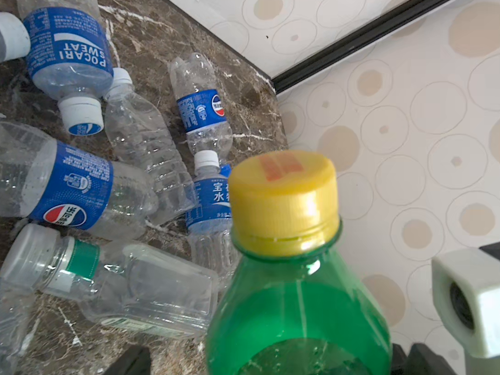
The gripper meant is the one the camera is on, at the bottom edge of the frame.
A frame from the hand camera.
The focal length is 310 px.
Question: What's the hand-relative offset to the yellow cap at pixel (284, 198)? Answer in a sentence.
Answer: Measured from the fingertips in the gripper frame, the yellow cap at pixel (284, 198) lies 3 millimetres to the right, 51 millimetres up and 5 millimetres forward.

